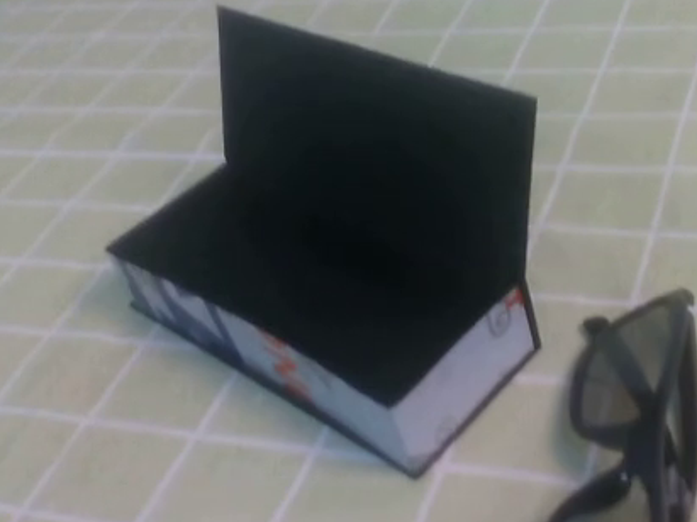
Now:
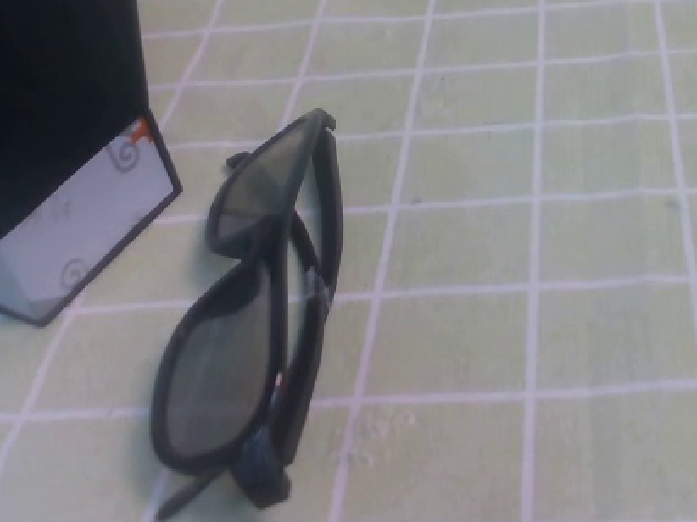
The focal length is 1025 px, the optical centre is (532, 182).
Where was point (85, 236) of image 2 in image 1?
[459, 397]
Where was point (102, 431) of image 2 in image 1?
out of view
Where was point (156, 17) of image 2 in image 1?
hidden
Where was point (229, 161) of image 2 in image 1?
[587, 324]
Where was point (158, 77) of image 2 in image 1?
hidden
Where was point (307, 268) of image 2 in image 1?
[669, 466]
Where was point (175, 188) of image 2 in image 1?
[535, 346]
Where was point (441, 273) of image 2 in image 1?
out of view
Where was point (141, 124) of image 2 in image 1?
[516, 292]
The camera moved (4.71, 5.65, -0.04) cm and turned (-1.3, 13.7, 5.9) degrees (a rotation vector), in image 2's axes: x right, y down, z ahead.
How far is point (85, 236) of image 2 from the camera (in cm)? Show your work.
Same point in image 1: (459, 397)
Lens distortion: small
Corrected for the turn = (459, 397) rotated by (1.3, -13.7, -5.9) degrees = (228, 401)
Disparity in y = 401 - 236 = 165 px
Pixels from centre = 401 - 182 = 219 px
Depth = (focal length * move down - pixels from centre * move ahead) / disparity = (1025 * 5.65 - 219 * (-0.04)) / 165 = (5791.25 - (-8.76)) / 165 = 5800.01 / 165 = 35.2 cm
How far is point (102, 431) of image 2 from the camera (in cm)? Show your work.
Same point in image 1: out of view, so can't triangulate
Estimated depth ≈ 30.6 cm
